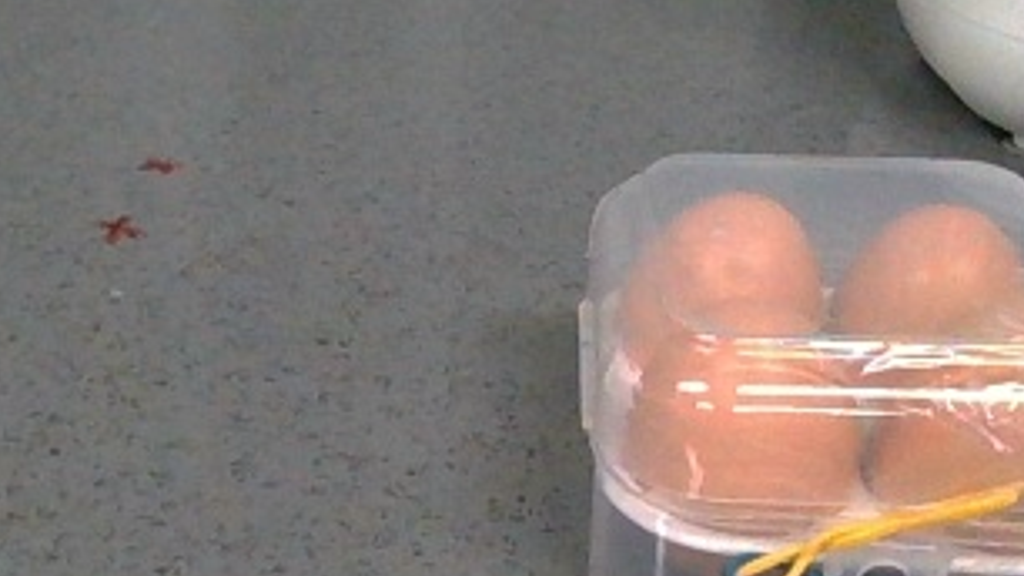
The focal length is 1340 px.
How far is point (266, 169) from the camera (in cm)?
43.2
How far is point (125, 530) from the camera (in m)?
0.276
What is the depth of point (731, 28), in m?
0.592
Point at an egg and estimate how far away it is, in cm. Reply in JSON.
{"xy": [942, 266], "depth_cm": 26.8}
